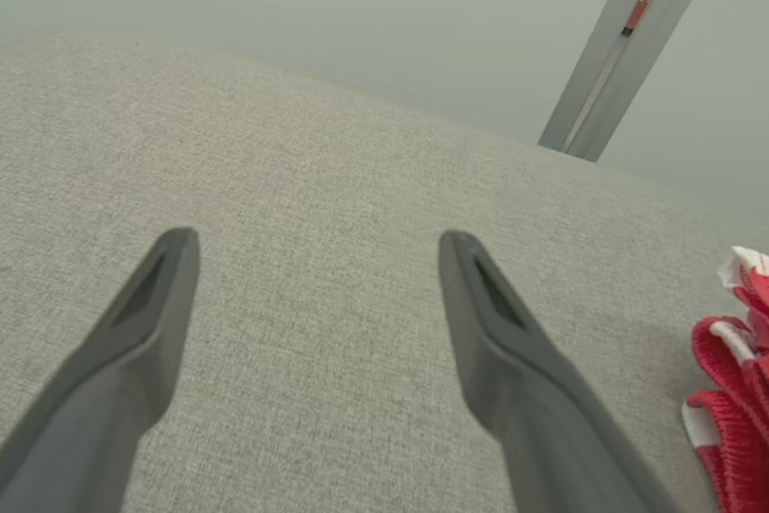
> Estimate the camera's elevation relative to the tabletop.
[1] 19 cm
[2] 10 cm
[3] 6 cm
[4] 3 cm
1
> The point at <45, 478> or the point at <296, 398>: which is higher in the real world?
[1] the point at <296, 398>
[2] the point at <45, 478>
2
